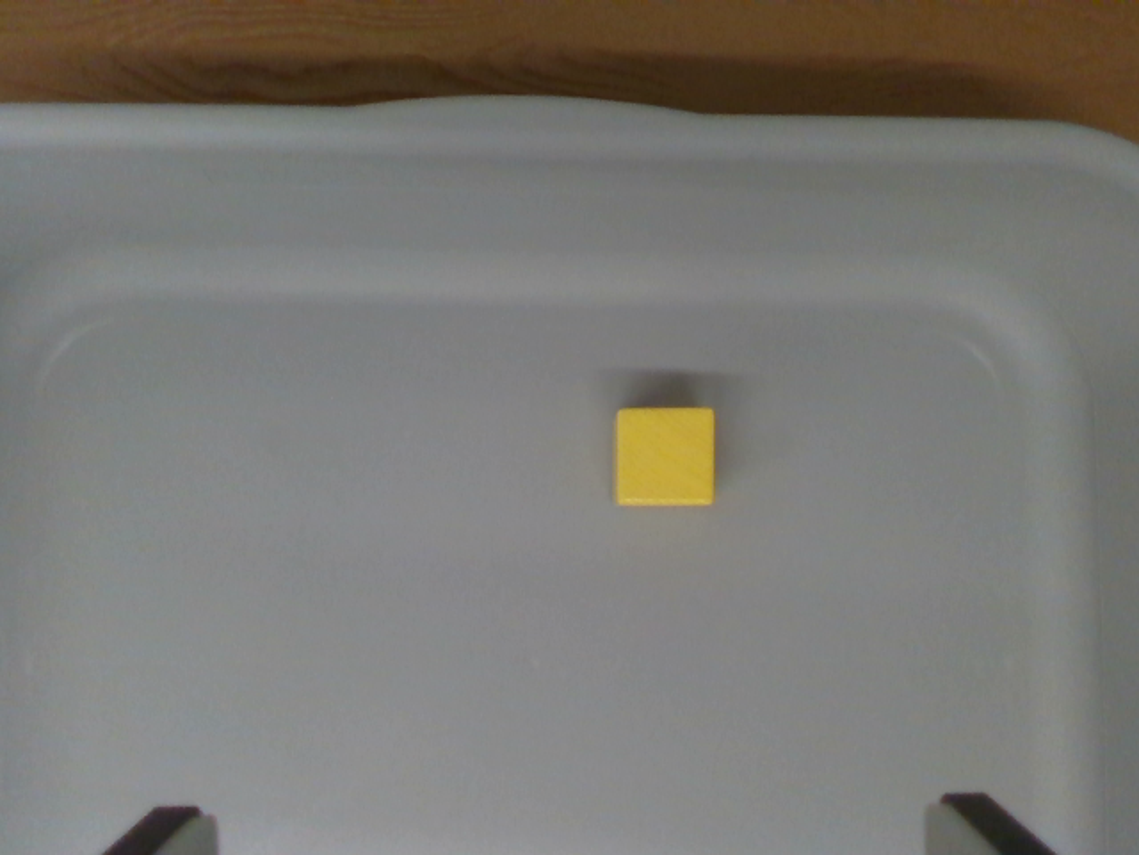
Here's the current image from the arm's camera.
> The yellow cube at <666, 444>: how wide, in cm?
4
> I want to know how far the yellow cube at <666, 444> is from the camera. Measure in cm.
49
